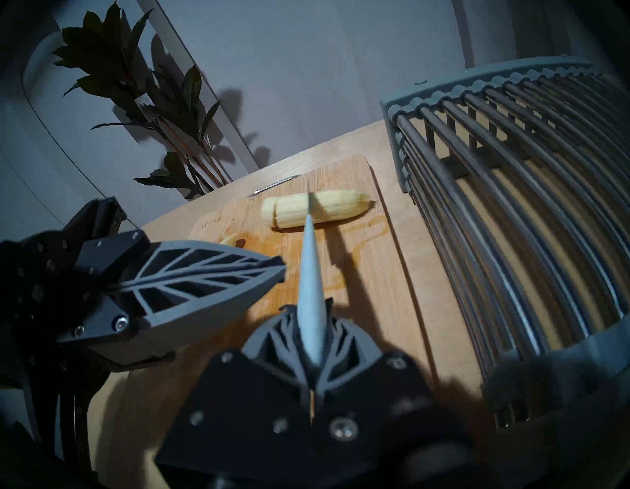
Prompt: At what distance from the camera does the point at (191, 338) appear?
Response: 4 inches

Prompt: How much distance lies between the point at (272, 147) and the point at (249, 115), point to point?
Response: 9 inches

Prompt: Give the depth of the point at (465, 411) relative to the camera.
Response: 4 inches

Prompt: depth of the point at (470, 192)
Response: 8 inches

